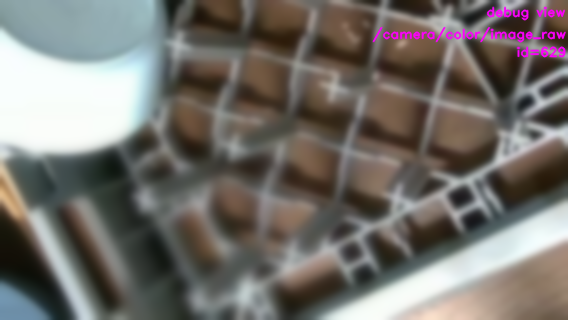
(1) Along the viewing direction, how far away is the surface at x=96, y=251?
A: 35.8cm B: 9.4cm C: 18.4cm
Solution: A: 35.8cm
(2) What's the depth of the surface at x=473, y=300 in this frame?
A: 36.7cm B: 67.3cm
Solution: A: 36.7cm
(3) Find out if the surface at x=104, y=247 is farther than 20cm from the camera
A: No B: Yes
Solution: B: Yes
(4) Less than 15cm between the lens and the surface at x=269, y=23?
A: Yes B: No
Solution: B: No
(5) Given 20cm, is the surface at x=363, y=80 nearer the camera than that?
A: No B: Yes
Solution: A: No
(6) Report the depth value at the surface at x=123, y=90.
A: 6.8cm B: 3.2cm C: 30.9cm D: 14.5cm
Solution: C: 30.9cm
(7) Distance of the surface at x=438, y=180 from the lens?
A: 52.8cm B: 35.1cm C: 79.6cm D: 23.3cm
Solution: B: 35.1cm
